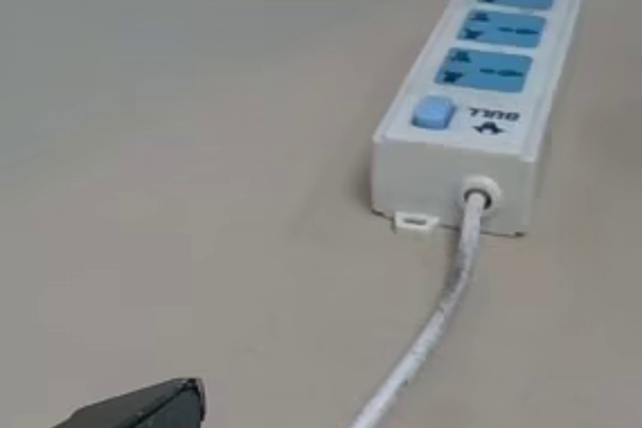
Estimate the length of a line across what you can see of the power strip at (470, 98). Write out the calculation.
Real size: about 5.4 cm
Edge pixels: (405, 83), (547, 116)
Apparent size = sqrt((547 - 405)^2 + (116 - 83)^2) = 146 px
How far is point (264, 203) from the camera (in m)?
0.334
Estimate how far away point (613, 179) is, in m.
0.347
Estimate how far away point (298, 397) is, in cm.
25.4
